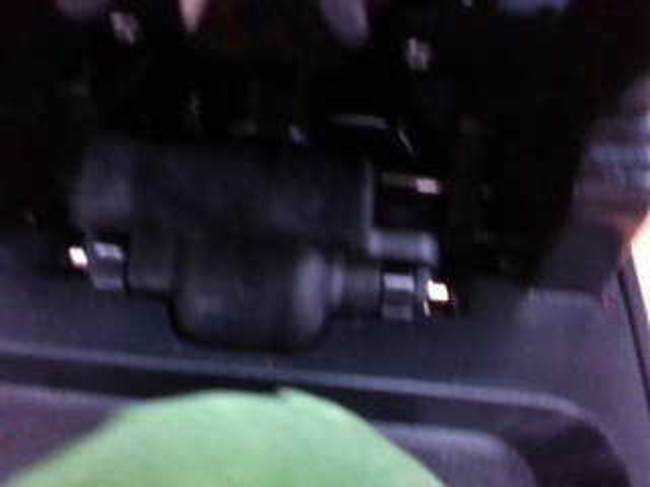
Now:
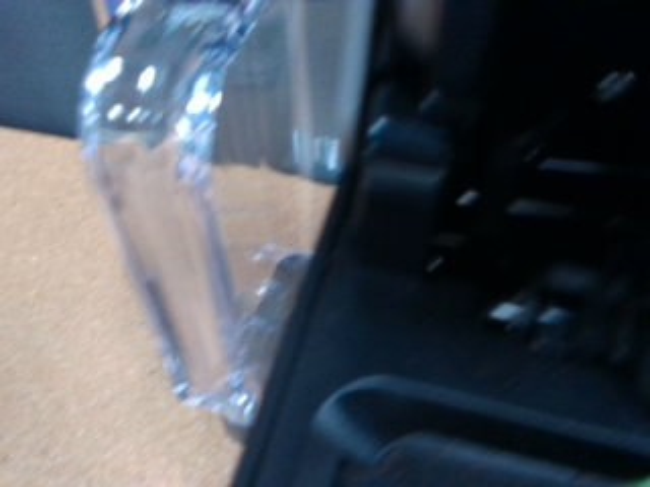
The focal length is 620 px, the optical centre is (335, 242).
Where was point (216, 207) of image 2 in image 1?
out of view
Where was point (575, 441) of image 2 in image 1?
[117, 367]
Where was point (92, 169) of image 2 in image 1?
out of view
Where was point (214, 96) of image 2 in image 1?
out of view
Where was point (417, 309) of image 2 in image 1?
out of view
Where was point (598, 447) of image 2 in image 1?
[137, 370]
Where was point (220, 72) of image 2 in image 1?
out of view
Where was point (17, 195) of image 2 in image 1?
out of view
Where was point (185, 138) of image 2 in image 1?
out of view
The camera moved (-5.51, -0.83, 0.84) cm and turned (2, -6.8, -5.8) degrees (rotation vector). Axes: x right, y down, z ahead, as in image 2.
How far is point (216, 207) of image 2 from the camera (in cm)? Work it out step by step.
Same point in image 1: out of view, so can't triangulate
Estimated depth ≈ 14.1 cm
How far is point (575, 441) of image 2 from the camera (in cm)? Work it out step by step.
Same point in image 1: (117, 367)
Lens distortion: small
Corrected for the turn = (117, 367) rotated by (-2, 6.8, 5.8) degrees = (183, 366)
Parallax in x = 183 − 575 = -392 px
Pixels from centre = 183 − 335 = -152 px
Depth = (focal length × move right − pixels from centre × move ahead) / parallax = (620 × (-5.51) − (-152) × 0.84) / (-392) = (-3416.2 − (-127.68)) / (-392) = -3288.52 / (-392) = 8.4 cm
